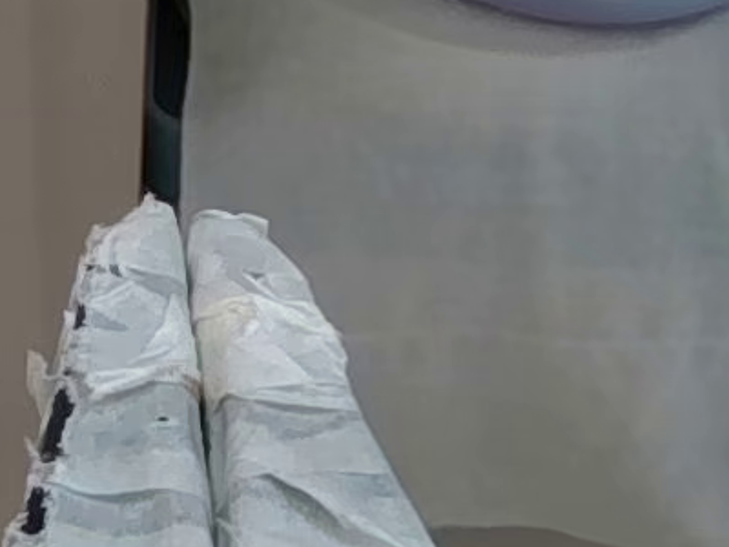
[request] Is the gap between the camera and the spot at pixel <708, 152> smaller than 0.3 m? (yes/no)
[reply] No.
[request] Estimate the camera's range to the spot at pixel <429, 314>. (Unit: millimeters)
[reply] 457 mm.
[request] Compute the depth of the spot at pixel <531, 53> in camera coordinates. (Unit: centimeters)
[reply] 42.9 cm.
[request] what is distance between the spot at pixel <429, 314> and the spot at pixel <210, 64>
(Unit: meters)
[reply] 0.124 m.
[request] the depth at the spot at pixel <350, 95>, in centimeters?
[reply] 41.6 cm.
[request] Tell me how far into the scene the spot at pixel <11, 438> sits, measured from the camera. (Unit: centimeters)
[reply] 47.4 cm.
